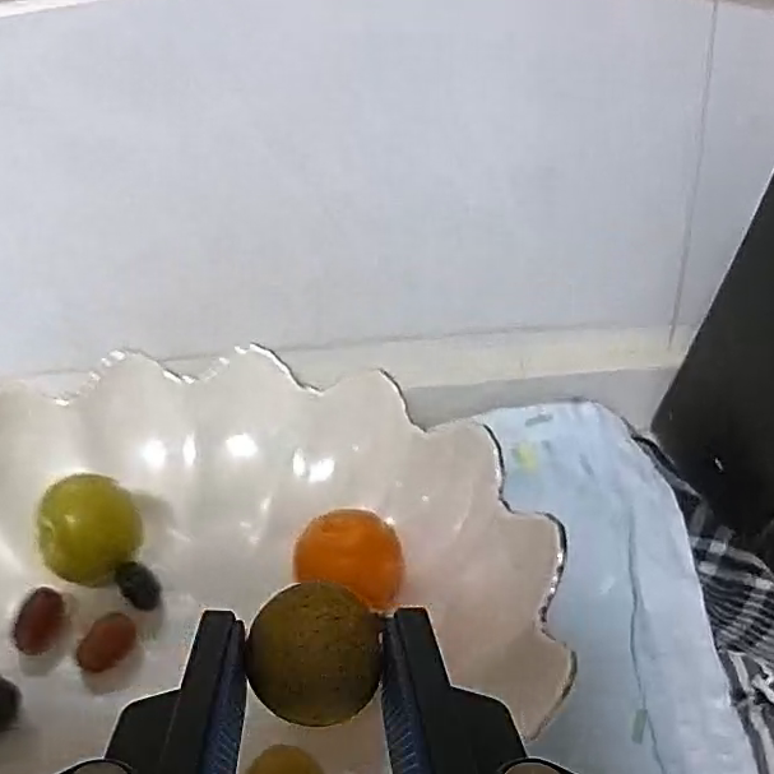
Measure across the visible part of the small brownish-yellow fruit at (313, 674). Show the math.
Real size ≈ 2.3 cm
Opposite edges: (313, 582), (313, 726)
Size in pixels = 726 - 582 = 144 px
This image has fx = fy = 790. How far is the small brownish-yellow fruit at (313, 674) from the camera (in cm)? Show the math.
Depth = focal length · real size / size in pixels = 790 · 2.3 / 144 = 12.6 cm
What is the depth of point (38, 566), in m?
0.342
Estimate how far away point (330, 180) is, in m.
0.356
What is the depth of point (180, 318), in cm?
38.8
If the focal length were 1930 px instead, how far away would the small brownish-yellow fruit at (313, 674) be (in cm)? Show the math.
Depth = focal length · real size / size in pixels = 1930 · 2.3 / 144 = 30.8 cm
